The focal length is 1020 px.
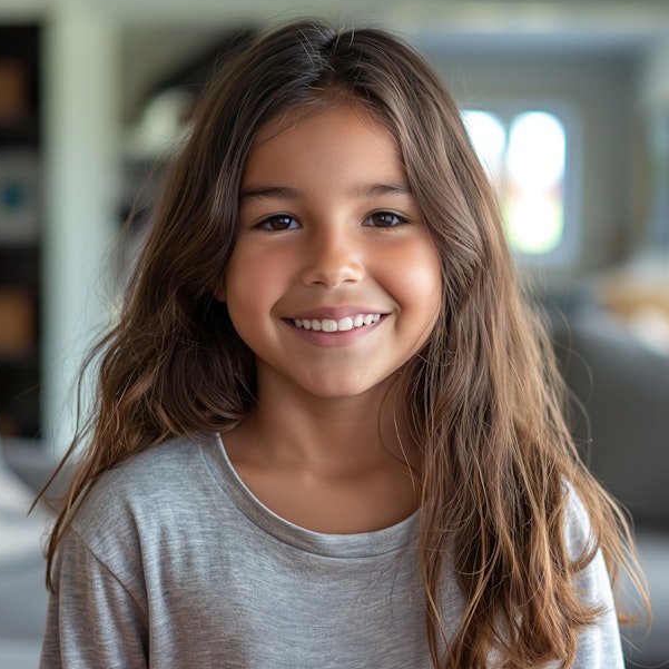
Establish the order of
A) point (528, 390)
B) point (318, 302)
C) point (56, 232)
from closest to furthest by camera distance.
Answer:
1. point (318, 302)
2. point (528, 390)
3. point (56, 232)

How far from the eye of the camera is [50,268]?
14.9 ft

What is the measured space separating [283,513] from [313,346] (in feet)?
0.52

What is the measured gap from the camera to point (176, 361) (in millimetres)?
993

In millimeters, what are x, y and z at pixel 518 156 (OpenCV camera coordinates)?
(1668, -1618, 9282)

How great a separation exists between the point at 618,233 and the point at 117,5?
570 centimetres

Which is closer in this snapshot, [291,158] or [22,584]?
[291,158]

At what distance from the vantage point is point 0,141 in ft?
15.3

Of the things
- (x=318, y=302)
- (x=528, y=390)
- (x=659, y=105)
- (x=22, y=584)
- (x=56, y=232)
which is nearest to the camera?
(x=318, y=302)

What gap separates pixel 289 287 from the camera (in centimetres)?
87

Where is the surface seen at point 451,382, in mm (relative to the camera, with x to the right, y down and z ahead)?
(110, 45, 966)

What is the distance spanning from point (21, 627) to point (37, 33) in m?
3.52

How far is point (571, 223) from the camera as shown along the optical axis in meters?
9.22

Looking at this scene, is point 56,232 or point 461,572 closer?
point 461,572

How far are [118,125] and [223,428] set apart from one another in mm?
4185

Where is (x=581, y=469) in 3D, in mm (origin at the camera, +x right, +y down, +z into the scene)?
(257, 140, 1064)

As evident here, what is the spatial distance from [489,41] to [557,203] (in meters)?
1.62

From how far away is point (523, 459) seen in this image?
975 millimetres

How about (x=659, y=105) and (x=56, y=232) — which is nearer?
(x=56, y=232)

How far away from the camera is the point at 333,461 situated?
0.95 metres

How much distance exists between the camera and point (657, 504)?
2.16m

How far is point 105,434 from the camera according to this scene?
0.97 meters

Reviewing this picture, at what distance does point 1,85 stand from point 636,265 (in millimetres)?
5339
